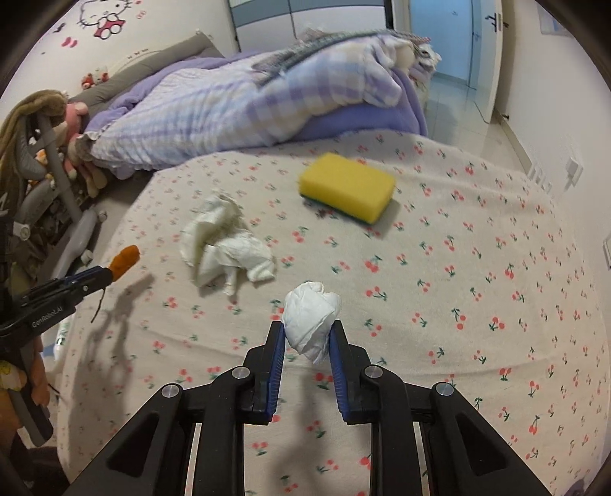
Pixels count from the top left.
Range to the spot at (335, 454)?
0.120 metres

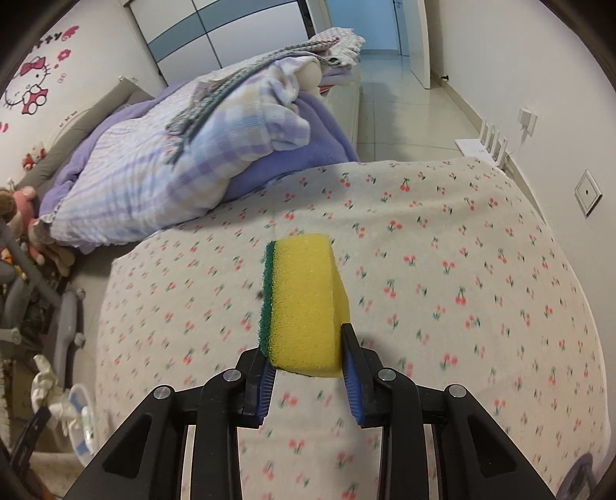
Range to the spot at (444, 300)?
0.208 metres

